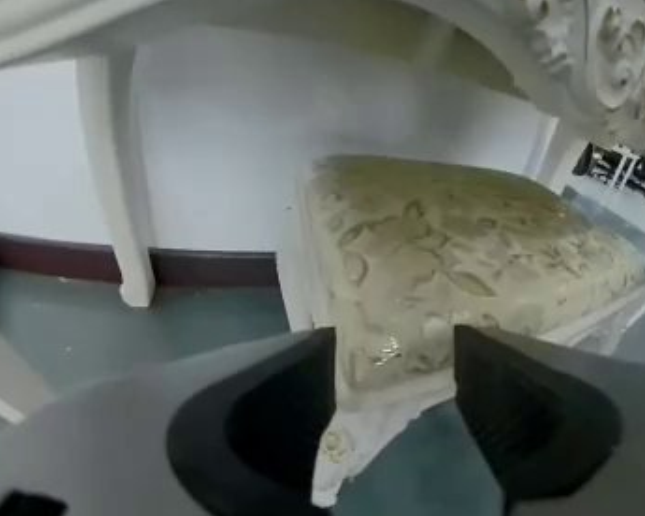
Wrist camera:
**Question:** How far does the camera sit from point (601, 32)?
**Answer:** Approx. 5.8 centimeters

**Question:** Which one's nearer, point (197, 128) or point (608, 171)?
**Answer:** Point (197, 128)

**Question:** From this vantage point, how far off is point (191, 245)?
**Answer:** Approx. 63.1 centimeters

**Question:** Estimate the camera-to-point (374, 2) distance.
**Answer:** Approx. 26.7 centimeters

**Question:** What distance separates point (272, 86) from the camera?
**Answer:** Approx. 42.1 centimeters

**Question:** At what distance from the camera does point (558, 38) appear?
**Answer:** Approx. 6.1 centimeters

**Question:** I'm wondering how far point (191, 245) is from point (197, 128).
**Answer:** Approx. 26.7 centimeters

